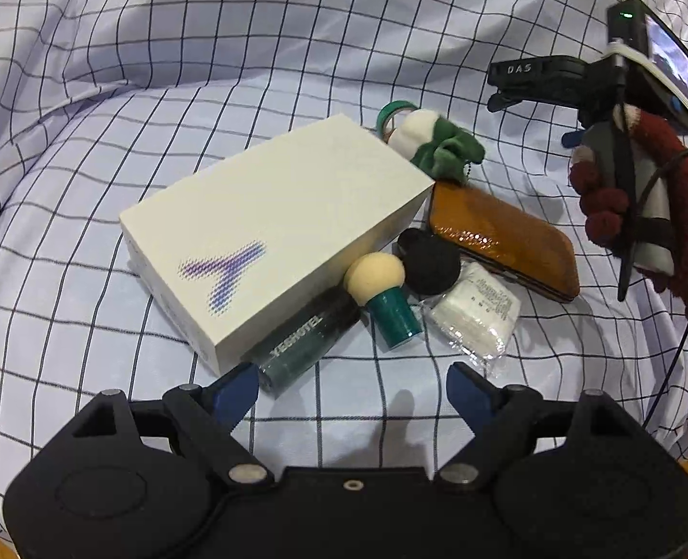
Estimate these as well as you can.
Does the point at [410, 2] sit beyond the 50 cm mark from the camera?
No
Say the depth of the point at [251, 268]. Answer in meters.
0.160 m
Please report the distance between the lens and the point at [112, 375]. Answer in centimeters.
16.0 cm
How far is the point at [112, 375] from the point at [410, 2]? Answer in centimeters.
41.7 cm
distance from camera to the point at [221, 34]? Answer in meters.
0.280 m
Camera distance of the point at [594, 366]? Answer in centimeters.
23.2 cm
